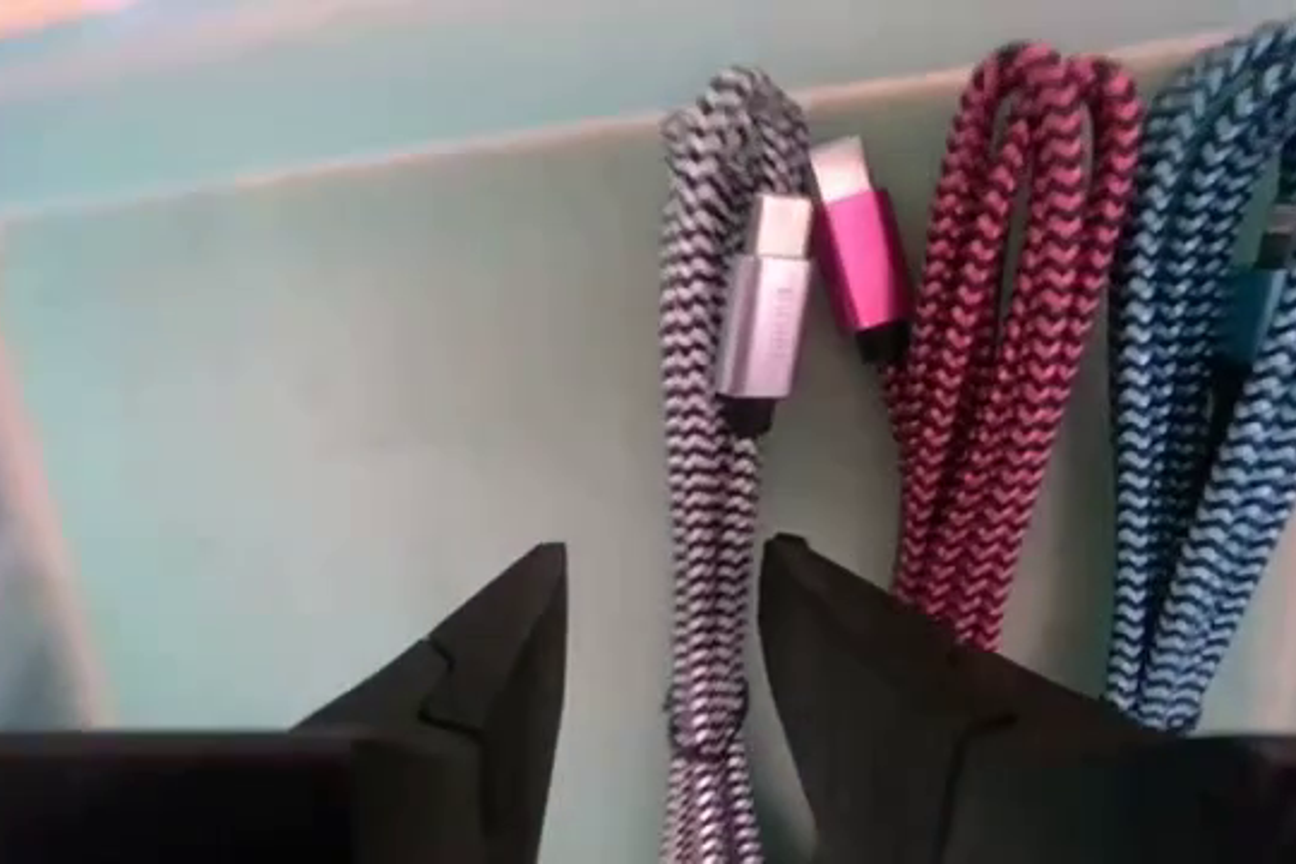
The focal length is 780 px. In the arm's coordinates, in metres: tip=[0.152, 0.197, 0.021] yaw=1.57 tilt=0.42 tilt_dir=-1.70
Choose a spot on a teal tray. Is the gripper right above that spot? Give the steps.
Teal tray: pixel (294, 433)
Spot straight below the gripper: (670, 554)
Gap right in the image ≈ -0.086 m
Gap up in the image ≈ 0.004 m
Image right, in the arm's axes = (cos(yaw), sin(yaw)) = (cos(1.57), sin(1.57)) = (0.001, 1.000)
Image up, in the arm's axes = (-sin(yaw), cos(yaw)) = (-1.000, 0.001)
Move = gap right × image right + gap up × image up = -0.086 × (0.001, 1.000) + 0.004 × (-1.000, 0.001) = (-0.004, -0.086) m
Target = tip + move = (0.152, 0.197) + (-0.004, -0.086) = (0.148, 0.111) m
Length of the move = √((-0.004)² + (-0.086)²) = 0.086 m
Lined up (within 0.02 m)? 0.086 ≥ 0.02, so no
